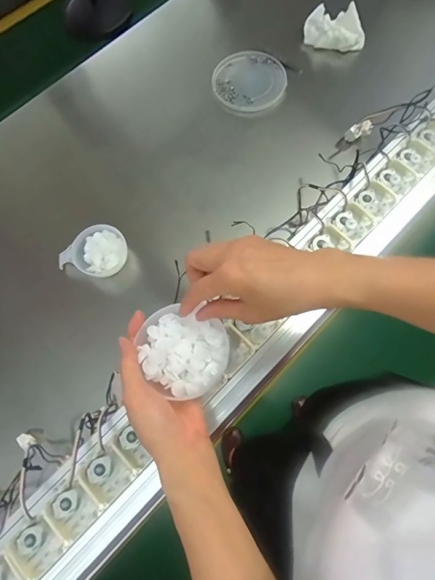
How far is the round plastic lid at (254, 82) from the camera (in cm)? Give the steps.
Endpoints: (211, 82), (287, 82)
Real span ≈ 17.1 cm
Apparent span = 287 - 211 = 76 px
Focal length ≈ 360 px
Distance = focal length * real span / apparent span = 360 * 17.1 / 76 = 81.0 cm
